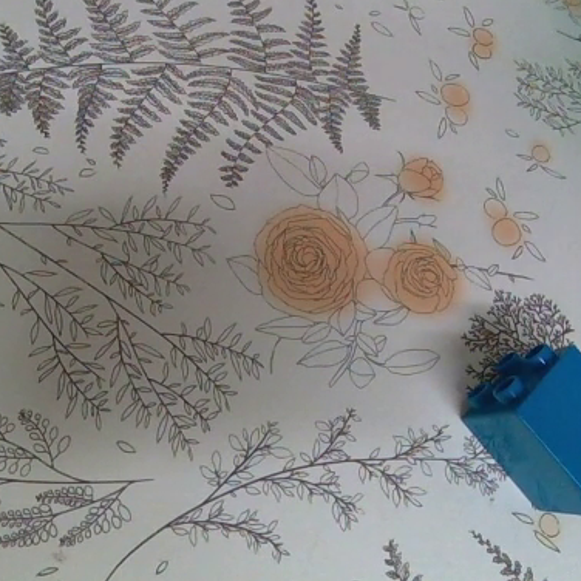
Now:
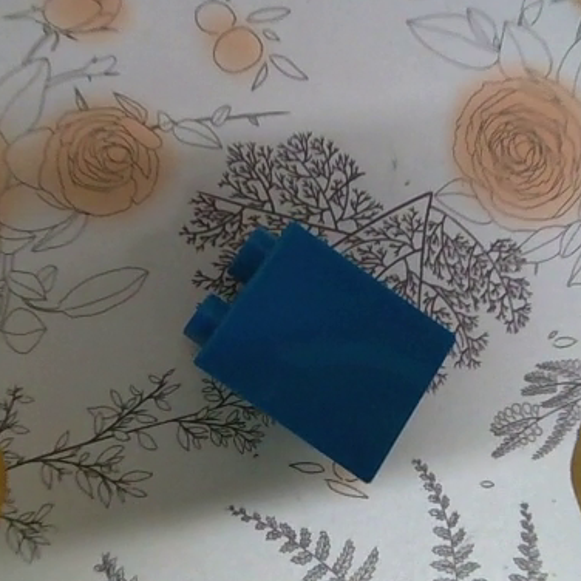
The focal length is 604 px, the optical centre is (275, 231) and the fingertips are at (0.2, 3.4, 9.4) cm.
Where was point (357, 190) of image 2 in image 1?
[569, 340]
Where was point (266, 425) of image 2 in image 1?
[501, 480]
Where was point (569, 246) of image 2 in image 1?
out of view
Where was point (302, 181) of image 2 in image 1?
[536, 325]
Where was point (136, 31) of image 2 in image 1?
[449, 204]
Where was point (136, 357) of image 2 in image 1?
[426, 410]
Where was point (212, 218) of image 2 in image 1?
[481, 333]
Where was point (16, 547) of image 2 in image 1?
[337, 517]
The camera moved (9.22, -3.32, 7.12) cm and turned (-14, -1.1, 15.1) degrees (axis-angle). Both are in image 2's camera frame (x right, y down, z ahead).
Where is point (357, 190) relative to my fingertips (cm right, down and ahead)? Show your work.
In image 1: (569, 340)
Lens distortion: small
Without the rotation = (569, 340) rotated by (14, 1.1, -15.1) degrees = (583, 111)
Parallax in x = 583 - 357 = 226 px
Pixels from centre = 583 - 275 = 308 px
Depth = (focal length × move right - pixels from centre × move ahead) / parallax = (604 × 9.22 - 308 × 7.12) / 226 = (5568.88 - 2192.96) / 226 = 3375.92 / 226 = 14.9 cm
Right of the camera = (x - centre x) × depth / focal length = (357 - 275) × 14.9 / 604 = 2.0 cm
Down from the camera = (y - centre y) × depth / focal length = (190 - 231) × 14.9 / 604 = -1.0 cm
Offset = (right, down, depth) - fingertips = (2.0, -1.0, 14.9) - (0.2, 3.4, 9.4) = (1.8, -4.4, 5.5) cm
Between the fingers? no
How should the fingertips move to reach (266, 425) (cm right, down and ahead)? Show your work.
In image 1: (501, 480)
Lens distortion: small
Without the rotation = (501, 480) rotated by (14, 1.1, -15.1) degrees = (537, 259)
Parallax in x = 537 - 266 = 271 px
Pixels from centre = 537 - 275 = 262 px
Depth = (focal length × move right - pixels from centre × move ahead) / parallax = (604 × 9.22 - 262 × 7.12) / 271 = (5568.88 - 1865.44) / 271 = 3703.44 / 271 = 13.7 cm
Right of the camera = (x - centre x) × depth / focal length = (266 - 275) × 13.7 / 604 = -0.2 cm
Down from the camera = (y - centre y) × depth / focal length = (425 - 231) × 13.7 / 604 = 4.4 cm
Offset = (right, down, depth) - fingertips = (-0.2, 4.4, 13.7) - (0.2, 3.4, 9.4) = (-0.4, 1.0, 4.3) cm
Between the fingers? no
